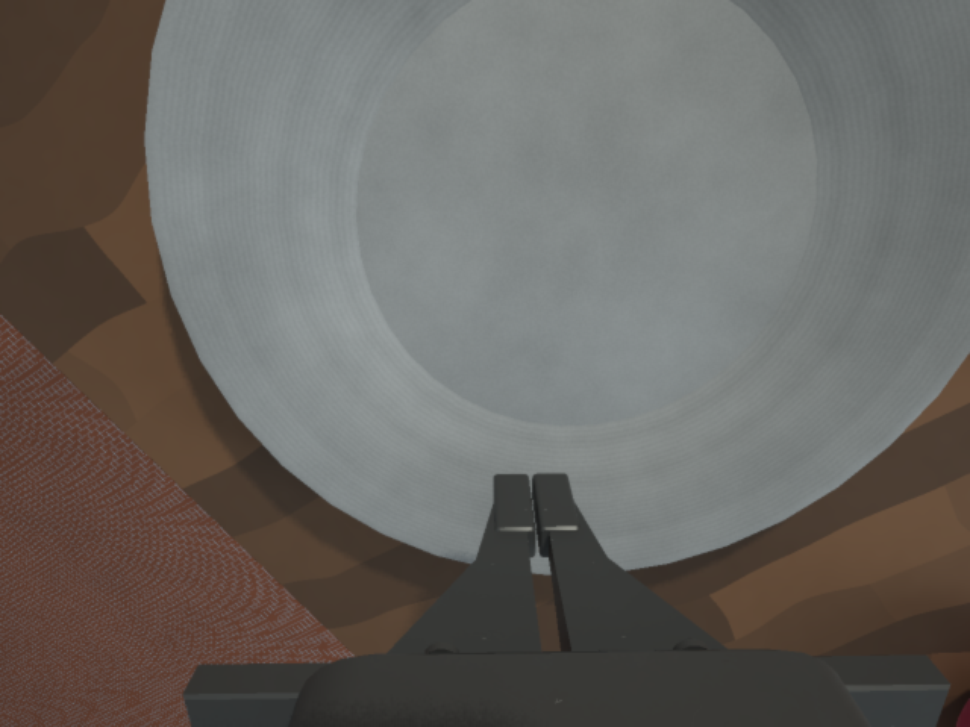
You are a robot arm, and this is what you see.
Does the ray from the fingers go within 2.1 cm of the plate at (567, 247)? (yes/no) No
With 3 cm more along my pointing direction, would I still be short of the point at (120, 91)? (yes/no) Yes
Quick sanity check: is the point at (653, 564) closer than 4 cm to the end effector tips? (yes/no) No
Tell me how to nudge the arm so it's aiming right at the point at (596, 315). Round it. Right by 2 cm, then up by 3 cm
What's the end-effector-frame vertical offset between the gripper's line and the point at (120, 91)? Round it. Up by 9 cm
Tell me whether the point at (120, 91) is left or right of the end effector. Left
